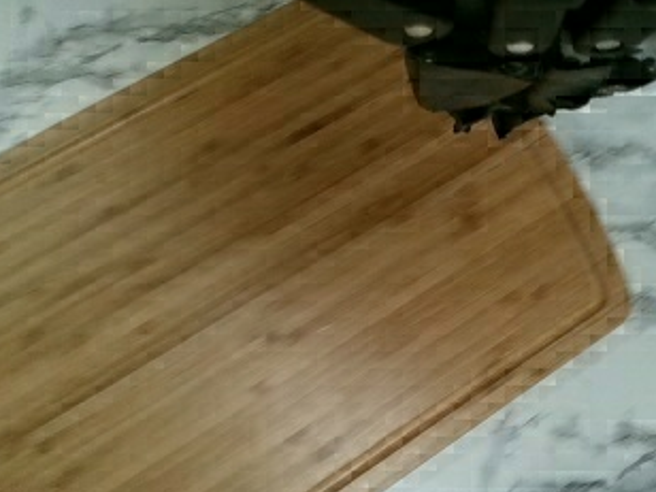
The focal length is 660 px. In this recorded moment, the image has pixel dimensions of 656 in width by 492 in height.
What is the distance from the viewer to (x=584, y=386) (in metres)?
0.414

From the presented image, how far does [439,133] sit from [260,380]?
19.4 centimetres

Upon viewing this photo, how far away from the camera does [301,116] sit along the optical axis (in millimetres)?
429

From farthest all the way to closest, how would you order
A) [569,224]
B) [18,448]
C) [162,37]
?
[162,37], [569,224], [18,448]

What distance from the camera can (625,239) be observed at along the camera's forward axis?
0.432 metres

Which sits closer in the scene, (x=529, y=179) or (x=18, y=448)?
(x=18, y=448)

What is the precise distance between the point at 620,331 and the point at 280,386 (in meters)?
0.223

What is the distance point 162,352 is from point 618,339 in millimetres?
288

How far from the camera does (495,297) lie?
1.334ft

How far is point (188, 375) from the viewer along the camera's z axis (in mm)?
393

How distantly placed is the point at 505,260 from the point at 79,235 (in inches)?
10.39

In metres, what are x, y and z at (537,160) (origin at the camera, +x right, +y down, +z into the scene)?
(0.138, -0.056, 0.425)

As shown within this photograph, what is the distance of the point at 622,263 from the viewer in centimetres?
42.9

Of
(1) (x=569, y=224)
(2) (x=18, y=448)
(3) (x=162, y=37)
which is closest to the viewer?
(2) (x=18, y=448)

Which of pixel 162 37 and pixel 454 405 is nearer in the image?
pixel 454 405

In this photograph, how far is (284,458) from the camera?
15.18 inches

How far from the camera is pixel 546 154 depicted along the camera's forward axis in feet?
1.397

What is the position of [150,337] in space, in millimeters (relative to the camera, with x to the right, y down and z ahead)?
(-105, 54, 398)

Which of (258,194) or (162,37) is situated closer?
(258,194)

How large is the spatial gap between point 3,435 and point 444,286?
0.270 m

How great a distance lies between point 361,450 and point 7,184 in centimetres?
27.1

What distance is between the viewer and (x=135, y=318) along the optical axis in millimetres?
400

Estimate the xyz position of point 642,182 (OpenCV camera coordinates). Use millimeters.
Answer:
(216, -44, 440)
